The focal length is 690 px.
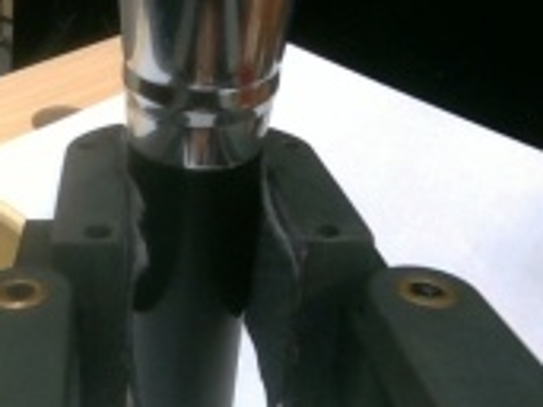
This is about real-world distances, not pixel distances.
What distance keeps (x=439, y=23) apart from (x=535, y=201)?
587mm

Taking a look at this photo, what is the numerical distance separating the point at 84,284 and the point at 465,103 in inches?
41.84

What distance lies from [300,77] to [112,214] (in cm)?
54.1

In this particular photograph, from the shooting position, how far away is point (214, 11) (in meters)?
0.070

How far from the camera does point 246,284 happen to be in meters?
0.095

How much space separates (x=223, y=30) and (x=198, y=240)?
0.092 ft

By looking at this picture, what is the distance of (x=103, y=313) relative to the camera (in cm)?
7.6

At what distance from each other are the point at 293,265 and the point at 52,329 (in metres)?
0.028

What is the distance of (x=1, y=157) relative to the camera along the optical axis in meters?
0.413

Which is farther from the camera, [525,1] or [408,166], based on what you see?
[525,1]

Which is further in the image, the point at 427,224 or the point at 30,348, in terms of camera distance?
the point at 427,224

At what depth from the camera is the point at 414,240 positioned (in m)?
0.458

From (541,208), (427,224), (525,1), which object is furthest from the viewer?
(525,1)

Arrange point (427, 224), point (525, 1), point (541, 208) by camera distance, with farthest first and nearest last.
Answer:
point (525, 1)
point (541, 208)
point (427, 224)

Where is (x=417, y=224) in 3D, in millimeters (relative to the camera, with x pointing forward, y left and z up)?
(474, -89, -12)

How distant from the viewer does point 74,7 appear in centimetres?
143.4

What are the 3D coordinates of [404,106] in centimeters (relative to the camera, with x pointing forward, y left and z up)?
(60.6, -10.7, 8.2)

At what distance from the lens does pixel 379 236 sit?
0.450 m

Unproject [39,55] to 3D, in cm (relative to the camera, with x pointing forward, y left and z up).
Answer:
(145.3, 51.3, 32.7)

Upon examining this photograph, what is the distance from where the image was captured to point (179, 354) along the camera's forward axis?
9.6 cm

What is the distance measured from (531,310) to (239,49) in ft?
1.297

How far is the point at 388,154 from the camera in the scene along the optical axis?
0.539 meters

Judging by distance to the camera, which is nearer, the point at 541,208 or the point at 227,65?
the point at 227,65
